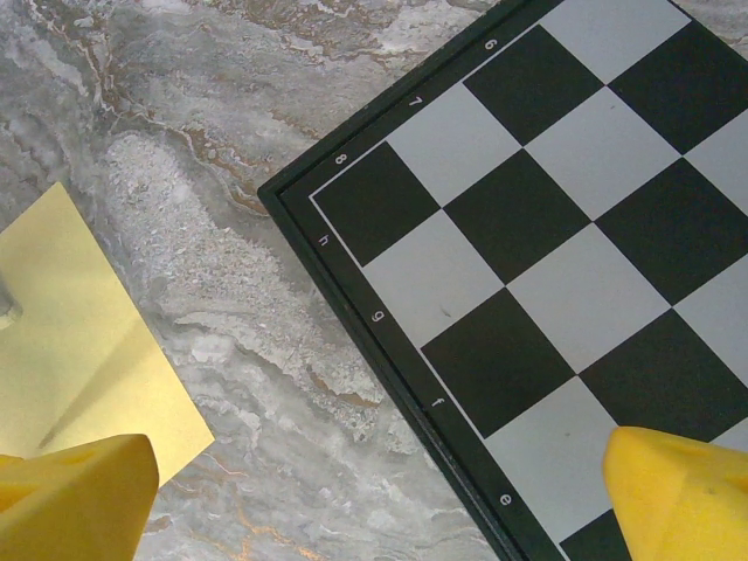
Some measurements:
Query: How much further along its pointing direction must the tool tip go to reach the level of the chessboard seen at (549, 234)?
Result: Still 9.3 cm.
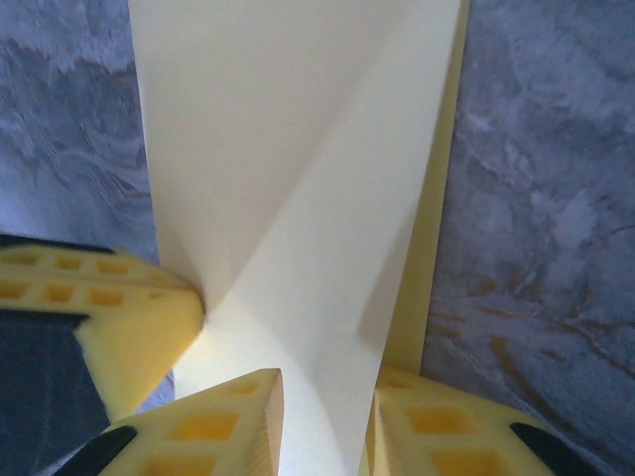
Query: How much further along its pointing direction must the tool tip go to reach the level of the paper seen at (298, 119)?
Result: Still 2.8 cm.
